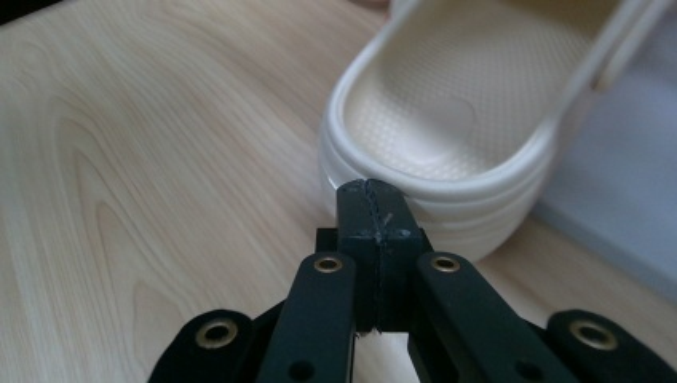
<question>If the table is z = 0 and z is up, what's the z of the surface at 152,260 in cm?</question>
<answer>0.0 cm</answer>
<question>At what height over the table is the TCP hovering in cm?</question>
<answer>4.8 cm</answer>
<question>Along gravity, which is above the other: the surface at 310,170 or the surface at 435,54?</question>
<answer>the surface at 435,54</answer>
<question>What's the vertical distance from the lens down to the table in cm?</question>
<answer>14.6 cm</answer>
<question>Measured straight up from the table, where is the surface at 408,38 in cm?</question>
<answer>4.2 cm</answer>
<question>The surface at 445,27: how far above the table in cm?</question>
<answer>4.1 cm</answer>
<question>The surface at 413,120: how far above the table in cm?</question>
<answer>2.5 cm</answer>
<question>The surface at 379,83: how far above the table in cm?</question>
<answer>3.4 cm</answer>
